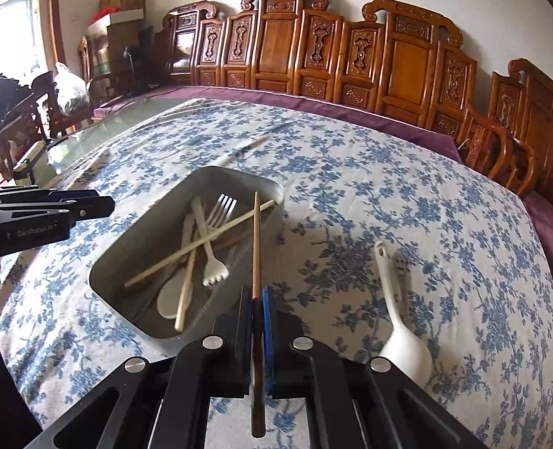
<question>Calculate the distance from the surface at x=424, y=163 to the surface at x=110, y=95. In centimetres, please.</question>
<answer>185.4</answer>
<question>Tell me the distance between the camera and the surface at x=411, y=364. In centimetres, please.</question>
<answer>16.0</answer>
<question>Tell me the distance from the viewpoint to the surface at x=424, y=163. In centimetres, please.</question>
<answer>47.3</answer>
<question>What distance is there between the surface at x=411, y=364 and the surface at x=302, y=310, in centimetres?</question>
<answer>11.6</answer>
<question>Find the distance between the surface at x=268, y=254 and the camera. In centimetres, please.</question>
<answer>27.5</answer>
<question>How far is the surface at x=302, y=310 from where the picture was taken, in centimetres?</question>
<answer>22.7</answer>
